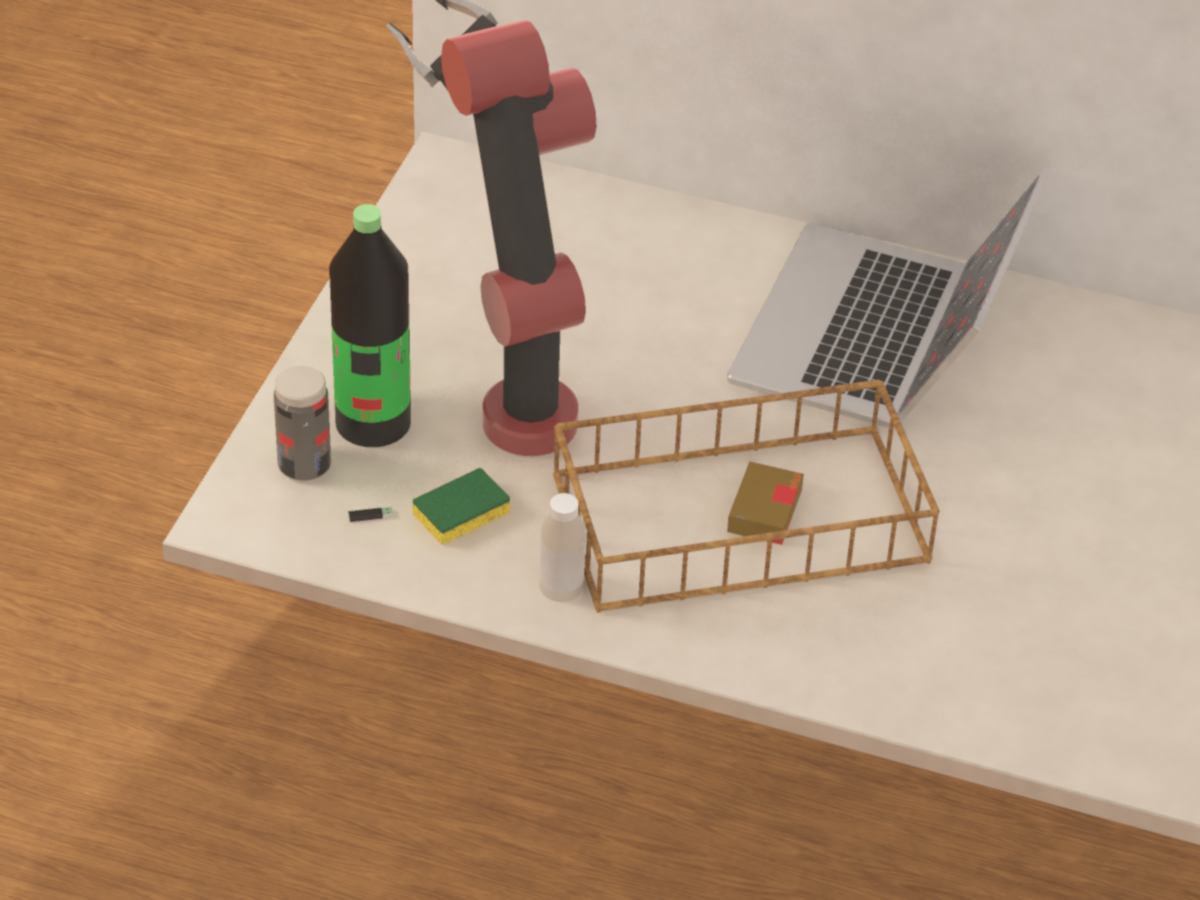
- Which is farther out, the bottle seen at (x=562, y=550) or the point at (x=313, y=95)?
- The point at (x=313, y=95).
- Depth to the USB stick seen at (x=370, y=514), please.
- Approx. 3.30 metres.
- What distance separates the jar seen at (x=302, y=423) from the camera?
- Approx. 3.28 metres.
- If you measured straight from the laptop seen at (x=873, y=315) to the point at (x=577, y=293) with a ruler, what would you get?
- Approx. 0.47 metres.
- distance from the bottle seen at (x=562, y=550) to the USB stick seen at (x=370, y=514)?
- Approx. 0.26 metres.
